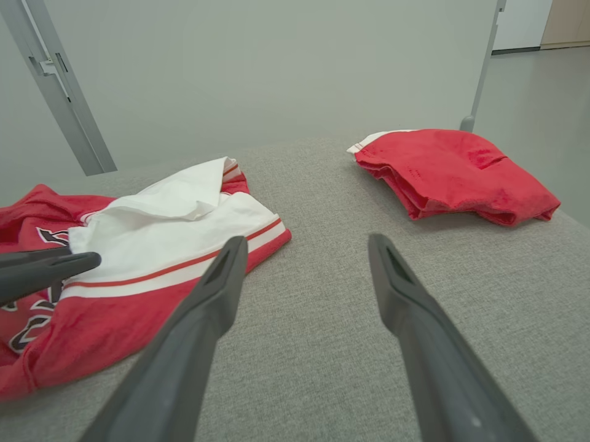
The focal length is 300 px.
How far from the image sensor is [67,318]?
18.3cm

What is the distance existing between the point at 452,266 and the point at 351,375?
122 millimetres

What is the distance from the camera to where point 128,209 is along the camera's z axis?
0.779 ft

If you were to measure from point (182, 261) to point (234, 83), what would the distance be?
1.852 feet

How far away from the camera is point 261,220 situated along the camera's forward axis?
0.251m

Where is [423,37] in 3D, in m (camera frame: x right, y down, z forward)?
(0.299, -0.430, 0.701)

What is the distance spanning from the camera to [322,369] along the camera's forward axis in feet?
0.604

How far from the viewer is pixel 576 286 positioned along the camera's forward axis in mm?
222

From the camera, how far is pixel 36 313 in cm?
19.0

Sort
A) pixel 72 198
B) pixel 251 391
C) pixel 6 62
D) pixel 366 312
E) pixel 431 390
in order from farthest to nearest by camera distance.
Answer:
pixel 6 62
pixel 72 198
pixel 366 312
pixel 251 391
pixel 431 390

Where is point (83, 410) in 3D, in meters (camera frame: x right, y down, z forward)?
(-0.122, 0.109, 0.171)

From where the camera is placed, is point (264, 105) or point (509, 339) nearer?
point (509, 339)

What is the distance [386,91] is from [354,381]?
736 millimetres

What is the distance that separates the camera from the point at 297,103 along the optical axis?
0.725 metres

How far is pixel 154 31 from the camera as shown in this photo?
0.587 metres

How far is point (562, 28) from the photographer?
105.54 inches

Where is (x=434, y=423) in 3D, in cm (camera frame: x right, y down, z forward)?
(2.9, 4.2, 6.2)

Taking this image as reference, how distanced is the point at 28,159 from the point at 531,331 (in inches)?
35.98

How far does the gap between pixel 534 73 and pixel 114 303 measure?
348.7 centimetres

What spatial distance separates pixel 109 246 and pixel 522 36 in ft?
12.176

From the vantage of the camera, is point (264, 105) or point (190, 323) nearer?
point (190, 323)

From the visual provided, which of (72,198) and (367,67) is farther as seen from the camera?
(367,67)

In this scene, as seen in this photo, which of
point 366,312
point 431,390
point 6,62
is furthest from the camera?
point 6,62
